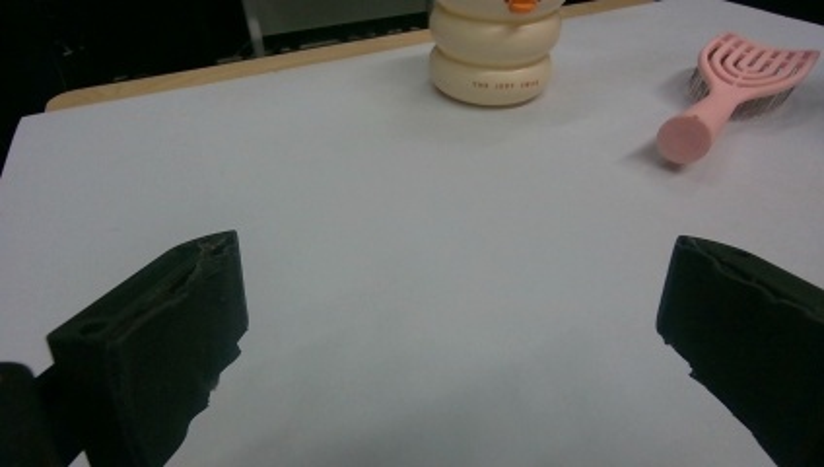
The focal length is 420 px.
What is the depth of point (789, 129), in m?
0.318
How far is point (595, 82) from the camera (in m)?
0.377
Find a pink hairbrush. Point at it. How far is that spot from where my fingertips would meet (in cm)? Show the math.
Where the fingertips would meet: at (448, 262), depth ≈ 11.4 cm
Pink hairbrush: at (747, 74), depth ≈ 32.0 cm
Ahead = object depth - fingertip depth = 32.0 - 11.4 = 20.6 cm
Right of the fingertips ≈ 24.7 cm
Down from the fingertips ≈ -12.9 cm
Total distance = √(ahead² + right² + down²) = √(20.6² + 24.7² + (-12.9)²) = 34.7 cm
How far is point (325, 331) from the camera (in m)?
0.186
